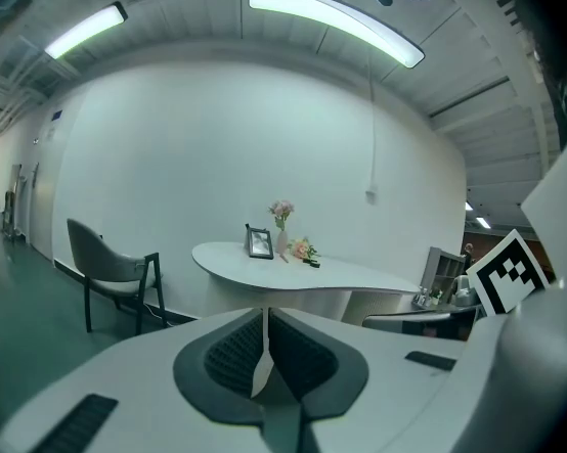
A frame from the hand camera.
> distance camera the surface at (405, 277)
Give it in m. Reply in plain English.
The camera is 1.289 m from the surface at (405, 277).
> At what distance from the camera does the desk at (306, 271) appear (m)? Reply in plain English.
Around 0.641 m.
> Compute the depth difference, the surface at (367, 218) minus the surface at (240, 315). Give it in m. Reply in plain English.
1.094 m more distance.
